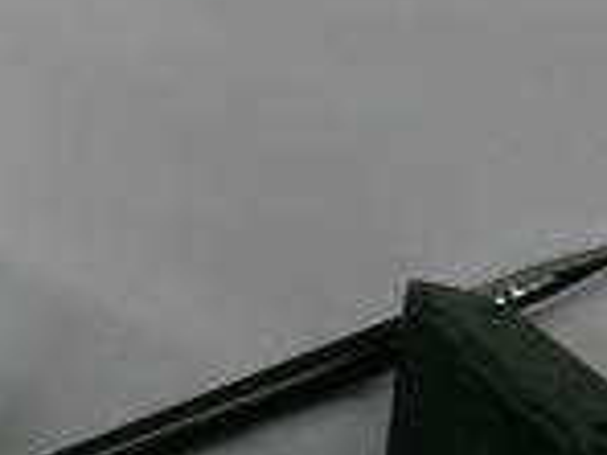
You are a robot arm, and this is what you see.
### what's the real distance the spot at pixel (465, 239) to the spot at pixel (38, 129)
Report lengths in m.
It's about 0.060 m.

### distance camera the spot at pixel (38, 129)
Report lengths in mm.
Looks like 122 mm.

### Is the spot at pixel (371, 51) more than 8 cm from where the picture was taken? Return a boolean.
true

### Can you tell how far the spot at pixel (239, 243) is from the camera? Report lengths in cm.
11.9 cm, roughly.

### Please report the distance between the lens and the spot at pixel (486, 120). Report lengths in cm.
I'd estimate 13.5 cm.

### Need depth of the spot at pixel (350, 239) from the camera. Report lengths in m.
Estimated at 0.123 m.

